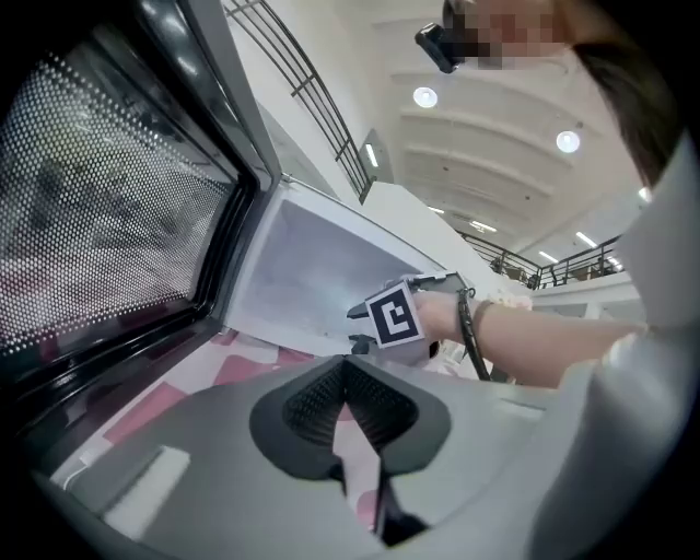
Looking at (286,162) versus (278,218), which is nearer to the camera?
(278,218)

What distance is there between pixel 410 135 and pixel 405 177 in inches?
66.72

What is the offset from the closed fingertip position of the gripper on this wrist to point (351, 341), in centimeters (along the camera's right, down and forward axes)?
(0.2, 6.0, 18.1)

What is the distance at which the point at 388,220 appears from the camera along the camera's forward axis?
3.56m

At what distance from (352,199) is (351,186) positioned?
413mm

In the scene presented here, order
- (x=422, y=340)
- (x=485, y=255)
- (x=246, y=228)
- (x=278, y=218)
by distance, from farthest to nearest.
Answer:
(x=485, y=255) → (x=278, y=218) → (x=246, y=228) → (x=422, y=340)

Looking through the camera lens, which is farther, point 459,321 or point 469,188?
point 469,188

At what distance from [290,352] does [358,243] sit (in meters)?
0.21

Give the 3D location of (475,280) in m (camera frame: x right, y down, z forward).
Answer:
(2.661, 0.014, 2.917)

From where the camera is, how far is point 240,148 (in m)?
0.09

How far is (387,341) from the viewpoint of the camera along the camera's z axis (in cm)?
16.0

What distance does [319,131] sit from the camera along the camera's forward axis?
2228 mm

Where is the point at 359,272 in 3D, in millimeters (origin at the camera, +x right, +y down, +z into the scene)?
(23, -12, 294)

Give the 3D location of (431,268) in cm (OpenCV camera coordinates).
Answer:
(16.7, -2.2, 30.4)

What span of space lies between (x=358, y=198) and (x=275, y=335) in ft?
13.33

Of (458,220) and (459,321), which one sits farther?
(458,220)

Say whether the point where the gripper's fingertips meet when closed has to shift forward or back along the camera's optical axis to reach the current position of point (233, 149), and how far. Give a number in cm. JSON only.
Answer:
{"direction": "back", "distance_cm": 2.0}

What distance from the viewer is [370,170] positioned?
4.07m

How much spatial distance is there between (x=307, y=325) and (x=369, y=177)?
4775 millimetres

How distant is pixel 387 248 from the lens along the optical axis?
264 mm

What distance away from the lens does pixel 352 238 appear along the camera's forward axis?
9.86 inches

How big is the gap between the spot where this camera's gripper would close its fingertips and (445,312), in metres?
0.11

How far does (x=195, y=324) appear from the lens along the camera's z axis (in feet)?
0.43

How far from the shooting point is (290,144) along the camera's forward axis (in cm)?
203.3

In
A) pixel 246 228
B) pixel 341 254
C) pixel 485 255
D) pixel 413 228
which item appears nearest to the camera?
pixel 246 228

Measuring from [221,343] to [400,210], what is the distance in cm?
400.3

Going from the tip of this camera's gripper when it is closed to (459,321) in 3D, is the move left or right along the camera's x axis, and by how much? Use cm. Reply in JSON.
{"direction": "right", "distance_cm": 10.7}
